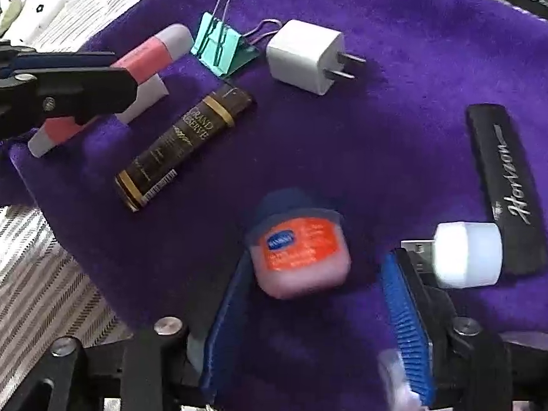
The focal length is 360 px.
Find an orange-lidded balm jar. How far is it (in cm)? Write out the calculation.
Location: (301, 253)
Opposite edges: (284, 189), (310, 292)
Apparent size = √((310 - 284)² + (292 - 189)²) = 106 px
Physical size ≈ 3.7 cm
Depth = focal length · physical size / apparent size = 360 · 3.7 / 106 = 12.6 cm
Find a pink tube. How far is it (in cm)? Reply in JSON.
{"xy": [145, 59], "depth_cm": 13.6}
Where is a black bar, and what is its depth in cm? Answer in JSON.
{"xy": [510, 182], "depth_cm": 12.8}
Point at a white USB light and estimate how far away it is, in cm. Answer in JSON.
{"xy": [469, 253], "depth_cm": 10.6}
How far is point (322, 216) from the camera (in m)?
0.12
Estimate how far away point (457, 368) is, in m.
0.07
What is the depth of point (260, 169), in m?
0.16
